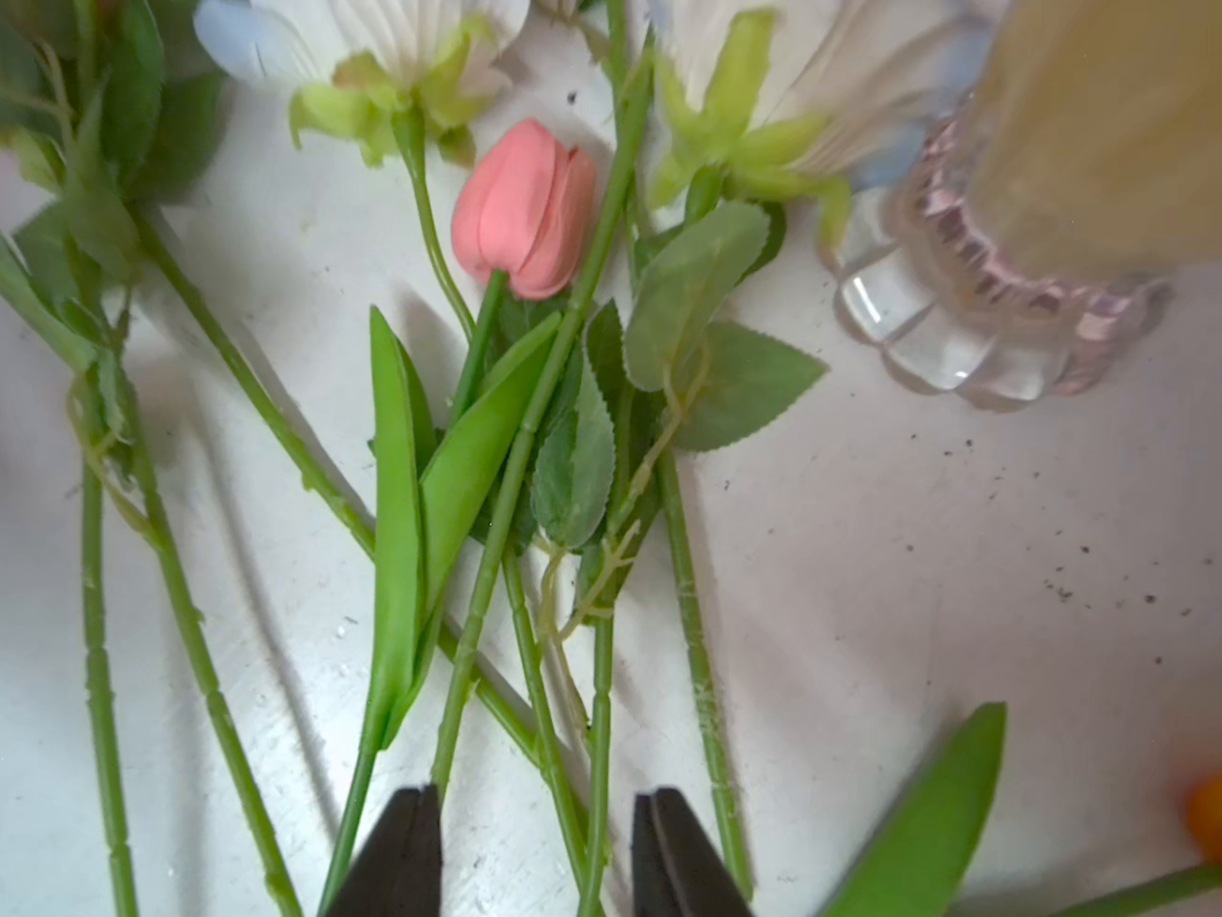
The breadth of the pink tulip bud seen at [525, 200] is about 35mm.
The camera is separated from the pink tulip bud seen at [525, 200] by 170mm.
